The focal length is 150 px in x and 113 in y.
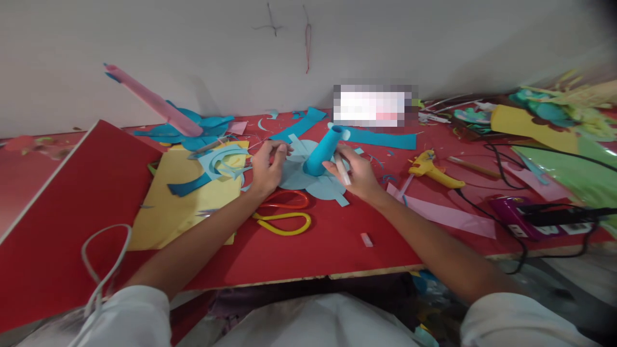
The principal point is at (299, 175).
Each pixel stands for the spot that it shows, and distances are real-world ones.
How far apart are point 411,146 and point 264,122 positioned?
1.437 feet

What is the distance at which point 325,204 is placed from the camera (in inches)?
13.04

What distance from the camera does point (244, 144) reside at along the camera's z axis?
43.6 centimetres

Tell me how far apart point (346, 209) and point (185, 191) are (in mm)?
377

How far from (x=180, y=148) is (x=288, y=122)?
1.076ft

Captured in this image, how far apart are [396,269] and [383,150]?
346 millimetres

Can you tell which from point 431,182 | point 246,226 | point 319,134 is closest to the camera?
point 246,226

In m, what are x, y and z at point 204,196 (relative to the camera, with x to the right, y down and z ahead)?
(-0.221, 0.064, 0.357)

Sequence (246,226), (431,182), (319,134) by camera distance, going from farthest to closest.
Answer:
(319,134), (431,182), (246,226)

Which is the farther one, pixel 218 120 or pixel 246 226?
pixel 218 120

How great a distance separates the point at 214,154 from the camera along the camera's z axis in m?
0.410

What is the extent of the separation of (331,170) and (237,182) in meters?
0.234

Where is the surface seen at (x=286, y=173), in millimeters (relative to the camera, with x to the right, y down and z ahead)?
(-30, -6, 356)

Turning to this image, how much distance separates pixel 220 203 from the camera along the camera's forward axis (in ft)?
1.139

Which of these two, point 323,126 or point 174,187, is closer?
point 174,187

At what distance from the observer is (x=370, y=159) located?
39.5 centimetres

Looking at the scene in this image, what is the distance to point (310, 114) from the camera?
48.4 cm

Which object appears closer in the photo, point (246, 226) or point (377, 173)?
point (246, 226)

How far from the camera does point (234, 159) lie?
16.07 inches

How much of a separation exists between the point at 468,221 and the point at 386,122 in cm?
48.3

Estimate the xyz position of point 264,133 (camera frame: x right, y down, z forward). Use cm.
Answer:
(-10.5, -16.8, 46.0)

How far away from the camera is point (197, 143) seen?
1.458ft

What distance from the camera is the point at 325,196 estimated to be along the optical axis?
0.334 metres
